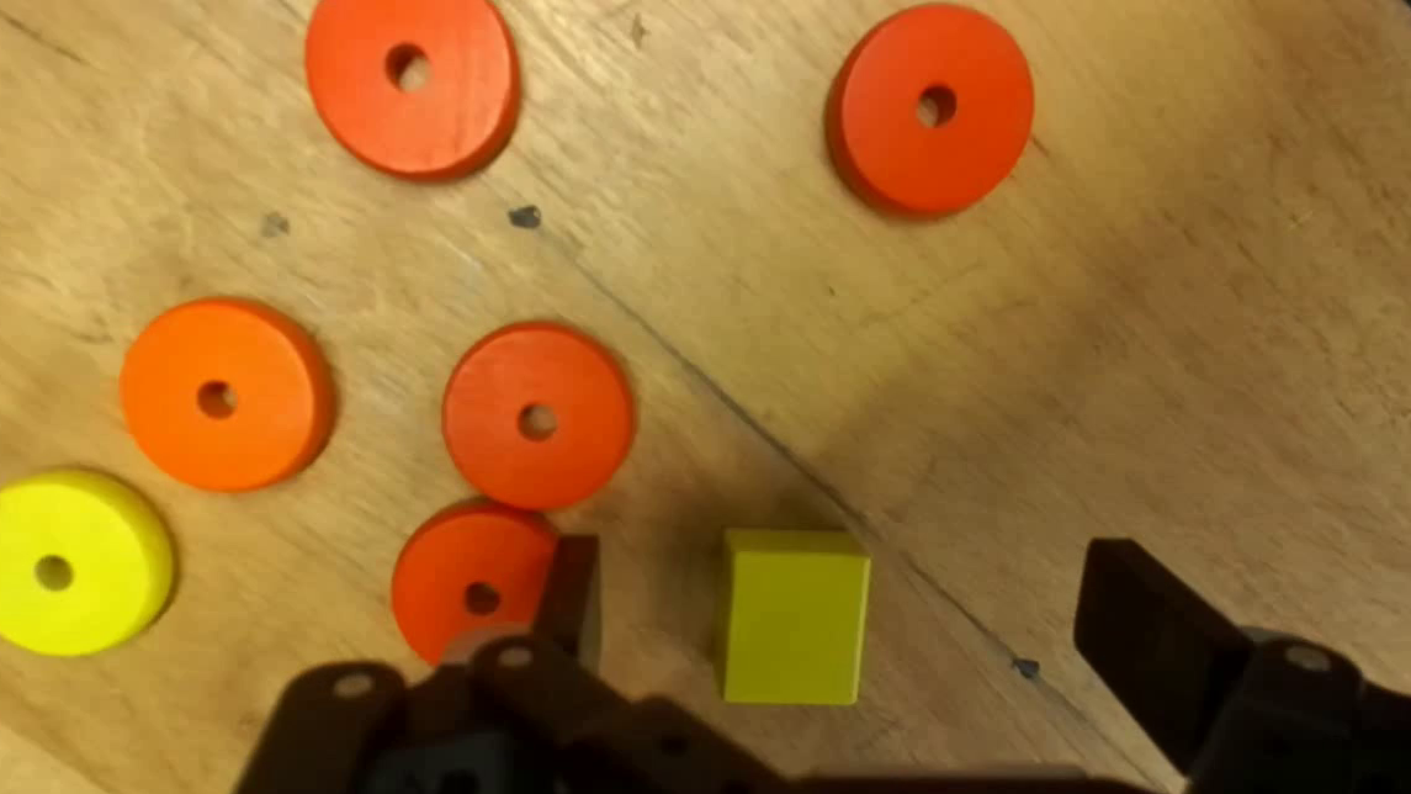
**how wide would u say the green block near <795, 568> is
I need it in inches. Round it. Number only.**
1

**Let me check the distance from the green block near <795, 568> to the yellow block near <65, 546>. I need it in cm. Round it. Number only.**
14

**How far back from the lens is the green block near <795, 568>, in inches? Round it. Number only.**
7

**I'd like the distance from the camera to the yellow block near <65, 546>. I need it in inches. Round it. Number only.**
7

